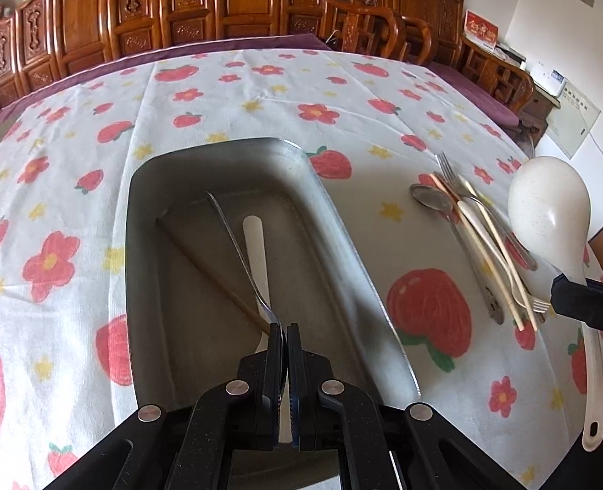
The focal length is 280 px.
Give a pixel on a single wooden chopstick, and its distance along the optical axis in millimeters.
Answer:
[210, 277], 186 millimeters

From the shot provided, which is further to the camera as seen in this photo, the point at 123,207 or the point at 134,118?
the point at 134,118

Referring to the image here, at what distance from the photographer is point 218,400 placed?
2.69 inches

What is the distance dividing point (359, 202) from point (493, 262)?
0.151m

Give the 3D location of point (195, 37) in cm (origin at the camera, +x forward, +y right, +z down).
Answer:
(86.2, -41.2, -85.7)

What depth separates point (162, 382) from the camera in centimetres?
13.0

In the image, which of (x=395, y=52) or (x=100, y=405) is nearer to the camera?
(x=100, y=405)

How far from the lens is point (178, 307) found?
6.70 inches

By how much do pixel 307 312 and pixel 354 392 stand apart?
109mm

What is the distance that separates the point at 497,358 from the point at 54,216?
16.64 inches

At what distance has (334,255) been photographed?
0.580 feet

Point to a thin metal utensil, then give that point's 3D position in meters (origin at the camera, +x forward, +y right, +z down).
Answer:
(234, 243), at (0.204, -0.049, -0.001)

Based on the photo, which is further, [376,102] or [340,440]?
[376,102]

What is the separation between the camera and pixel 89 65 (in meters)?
0.745

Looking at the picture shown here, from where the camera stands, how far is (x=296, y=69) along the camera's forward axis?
1.421ft

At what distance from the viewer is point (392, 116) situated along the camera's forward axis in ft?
1.214

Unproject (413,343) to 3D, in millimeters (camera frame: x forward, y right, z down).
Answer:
(179, 80, 68)

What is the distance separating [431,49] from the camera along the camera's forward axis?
63.6 centimetres

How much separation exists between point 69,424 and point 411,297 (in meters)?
0.262
